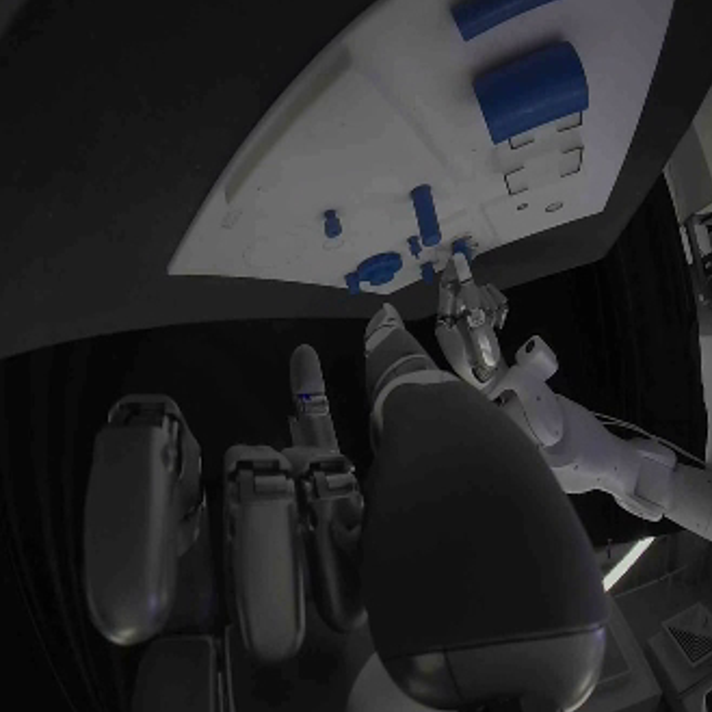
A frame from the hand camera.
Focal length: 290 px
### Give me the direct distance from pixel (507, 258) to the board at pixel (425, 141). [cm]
40.3

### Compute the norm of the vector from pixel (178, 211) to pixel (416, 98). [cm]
17.3

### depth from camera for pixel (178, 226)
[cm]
20.5

